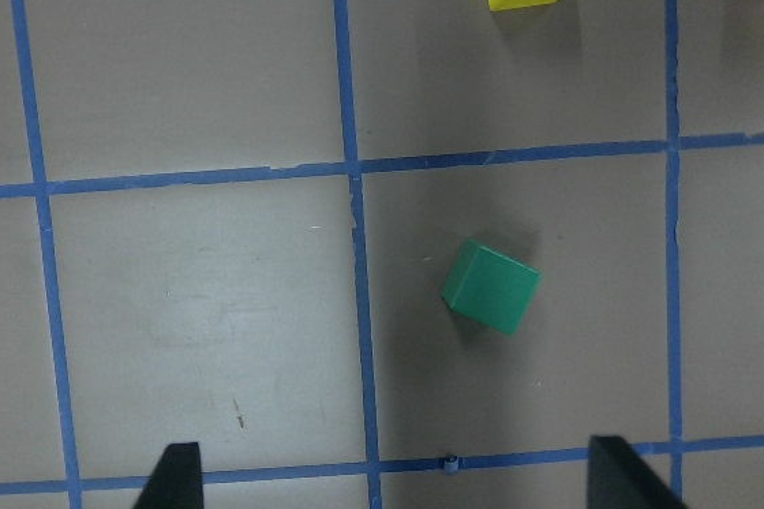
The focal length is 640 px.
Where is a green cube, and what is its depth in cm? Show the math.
Location: (490, 285)
Endpoints: (452, 270), (527, 305)
Size in pixels = √((527 − 452)² + (305 − 270)²) = 83 px
Physical size ≈ 5.8 cm
Depth = focal length × physical size / size in pixels = 640 × 5.8 / 83 = 44.7 cm
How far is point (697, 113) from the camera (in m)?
0.467
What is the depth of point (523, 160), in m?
0.472
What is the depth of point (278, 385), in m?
0.501
